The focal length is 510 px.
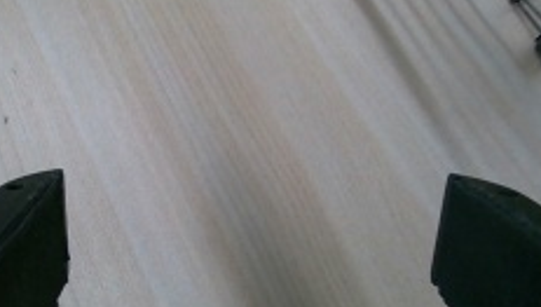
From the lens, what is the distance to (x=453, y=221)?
9.8 centimetres

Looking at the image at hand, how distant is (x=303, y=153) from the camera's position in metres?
0.16

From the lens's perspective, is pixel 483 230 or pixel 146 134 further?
pixel 146 134

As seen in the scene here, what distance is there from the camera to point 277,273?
152mm

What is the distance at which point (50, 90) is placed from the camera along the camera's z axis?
16.6 centimetres

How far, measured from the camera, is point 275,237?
15.4 cm

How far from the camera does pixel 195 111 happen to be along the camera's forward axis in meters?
0.16

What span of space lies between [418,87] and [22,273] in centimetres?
12.5

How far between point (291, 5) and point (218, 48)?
27 mm

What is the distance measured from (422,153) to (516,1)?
5.3cm

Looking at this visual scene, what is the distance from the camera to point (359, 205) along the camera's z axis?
155 millimetres

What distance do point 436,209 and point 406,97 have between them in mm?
34

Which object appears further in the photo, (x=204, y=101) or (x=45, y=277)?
(x=204, y=101)

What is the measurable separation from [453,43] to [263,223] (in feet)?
0.26

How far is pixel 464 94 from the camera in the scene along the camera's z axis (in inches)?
6.28

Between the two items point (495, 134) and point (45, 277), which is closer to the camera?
point (45, 277)

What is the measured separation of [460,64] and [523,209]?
3.34 inches

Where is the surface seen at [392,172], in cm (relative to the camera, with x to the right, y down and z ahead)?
(3.5, 0.6, 15.6)

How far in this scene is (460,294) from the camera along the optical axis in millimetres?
96

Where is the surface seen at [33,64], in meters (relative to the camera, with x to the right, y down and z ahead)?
(-0.082, -0.031, 0.168)

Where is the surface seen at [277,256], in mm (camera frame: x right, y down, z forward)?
(2, 31, 153)
